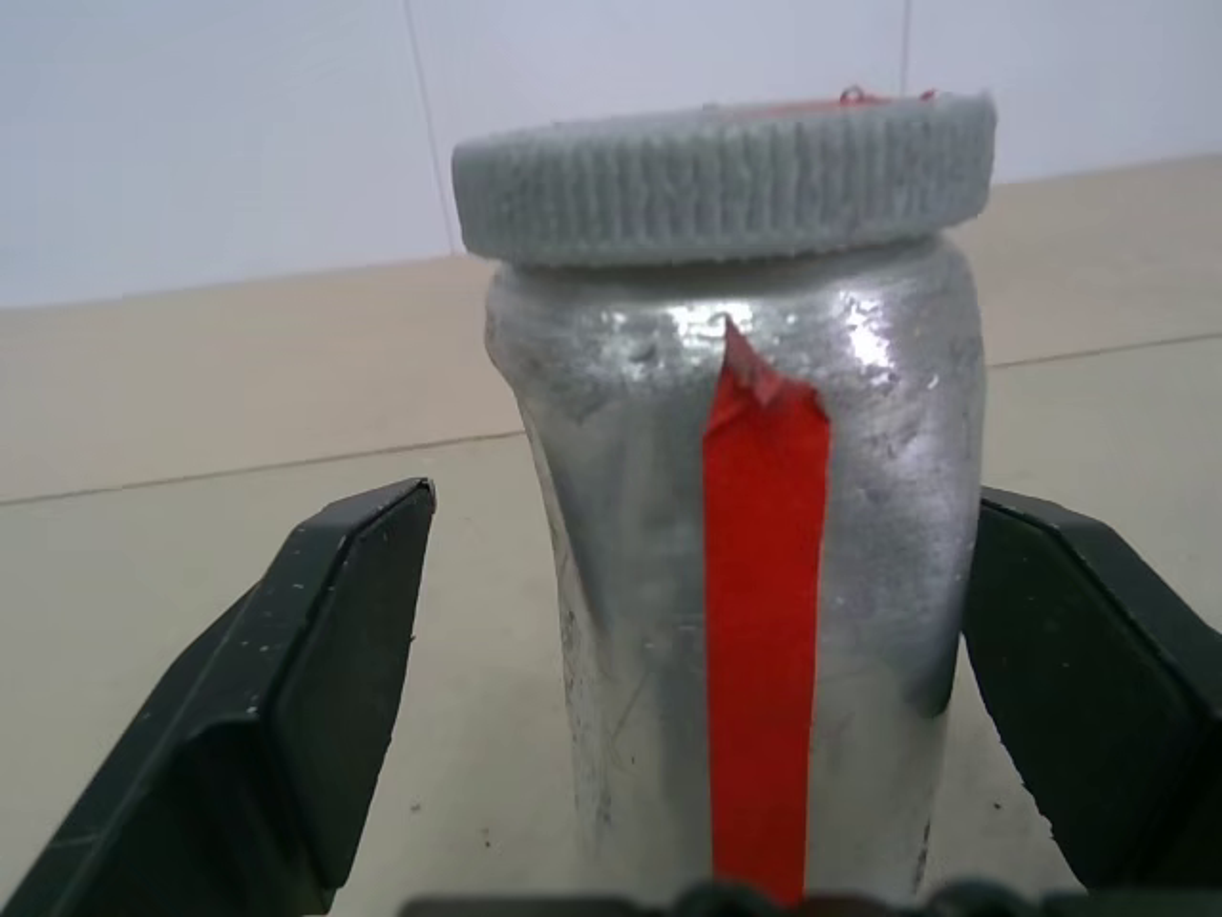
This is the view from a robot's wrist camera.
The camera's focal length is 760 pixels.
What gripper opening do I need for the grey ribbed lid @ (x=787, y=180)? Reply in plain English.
Probably around 11 millimetres.

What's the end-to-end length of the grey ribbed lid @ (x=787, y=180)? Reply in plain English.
Looks like 43 millimetres.

